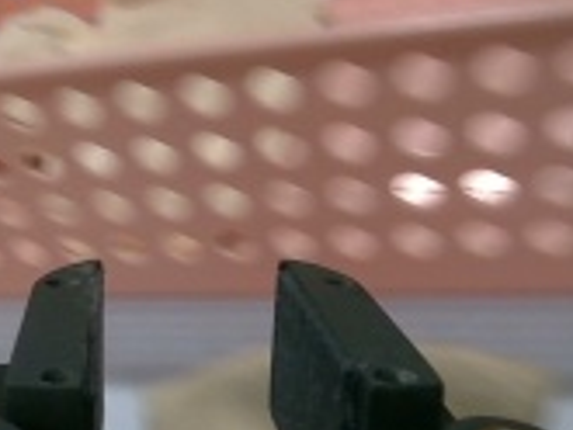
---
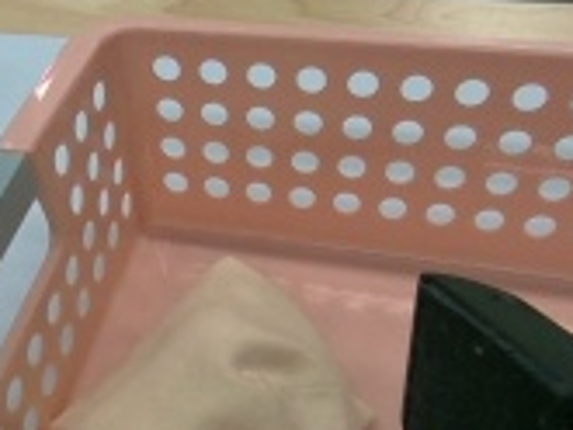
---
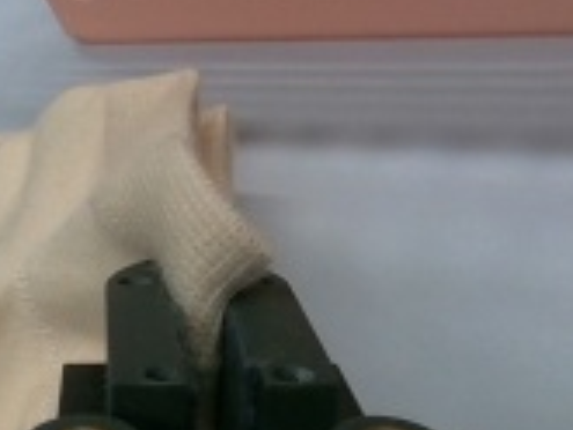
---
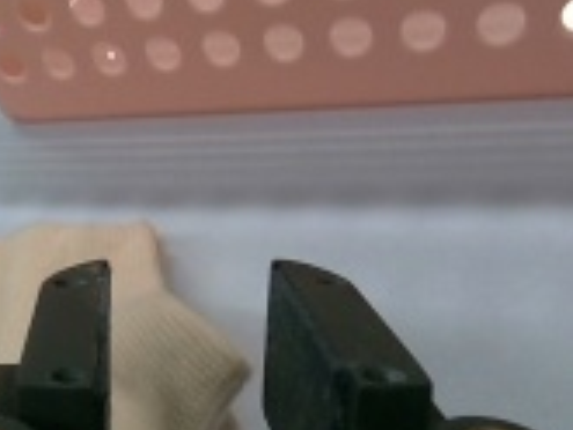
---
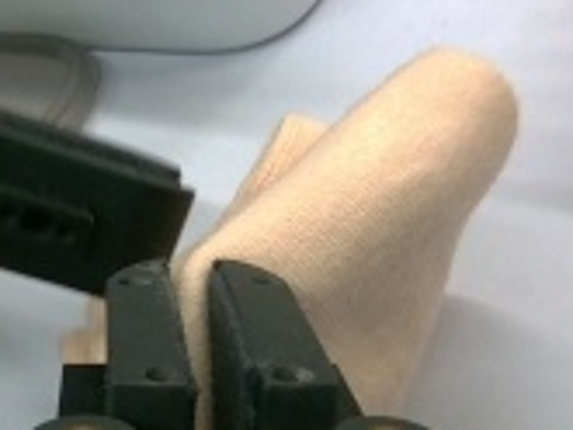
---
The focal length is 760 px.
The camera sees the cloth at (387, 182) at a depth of 101mm.
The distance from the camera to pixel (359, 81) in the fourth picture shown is 186mm.
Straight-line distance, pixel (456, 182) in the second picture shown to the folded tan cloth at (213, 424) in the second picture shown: 114mm.
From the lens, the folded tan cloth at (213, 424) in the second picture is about 189mm away.
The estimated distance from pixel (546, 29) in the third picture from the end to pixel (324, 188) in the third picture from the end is 56mm.
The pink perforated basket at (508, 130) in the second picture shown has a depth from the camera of 239mm.
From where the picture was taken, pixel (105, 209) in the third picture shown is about 122mm away.
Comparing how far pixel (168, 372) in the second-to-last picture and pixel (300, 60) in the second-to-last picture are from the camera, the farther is pixel (300, 60) in the second-to-last picture.
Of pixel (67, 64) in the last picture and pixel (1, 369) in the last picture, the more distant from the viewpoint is pixel (67, 64) in the last picture.
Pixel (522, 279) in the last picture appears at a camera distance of 164mm.
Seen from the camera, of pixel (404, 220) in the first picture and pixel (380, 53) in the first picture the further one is pixel (404, 220) in the first picture.
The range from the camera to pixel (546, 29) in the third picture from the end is 171mm.
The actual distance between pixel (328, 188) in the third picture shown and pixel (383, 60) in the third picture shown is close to 37mm.
